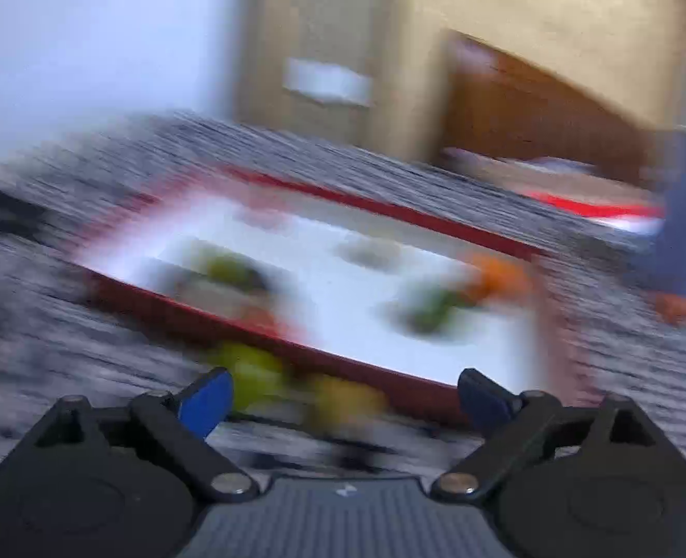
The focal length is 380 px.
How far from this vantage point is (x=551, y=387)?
0.216 meters

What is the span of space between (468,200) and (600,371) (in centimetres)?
33.7

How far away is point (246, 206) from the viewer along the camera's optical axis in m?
0.375

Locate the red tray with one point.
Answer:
(357, 359)

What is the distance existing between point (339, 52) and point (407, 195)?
2.292 ft

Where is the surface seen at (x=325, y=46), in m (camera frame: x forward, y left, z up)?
(0.930, 0.049, 0.640)

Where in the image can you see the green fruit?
(252,373)

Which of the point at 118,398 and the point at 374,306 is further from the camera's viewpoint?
the point at 374,306

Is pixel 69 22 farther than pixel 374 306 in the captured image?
Yes

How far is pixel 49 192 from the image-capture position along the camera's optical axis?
0.372m

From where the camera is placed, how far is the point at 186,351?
0.216m

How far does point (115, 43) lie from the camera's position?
0.740 meters

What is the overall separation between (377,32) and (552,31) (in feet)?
2.802

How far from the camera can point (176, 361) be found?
207mm

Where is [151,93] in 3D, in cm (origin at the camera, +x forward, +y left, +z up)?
(87.7, 52.4, 50.5)

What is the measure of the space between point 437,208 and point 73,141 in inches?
26.65

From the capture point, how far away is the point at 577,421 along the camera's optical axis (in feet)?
0.241

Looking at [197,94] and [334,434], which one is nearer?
[334,434]

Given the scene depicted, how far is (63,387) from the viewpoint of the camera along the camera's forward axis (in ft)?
0.513
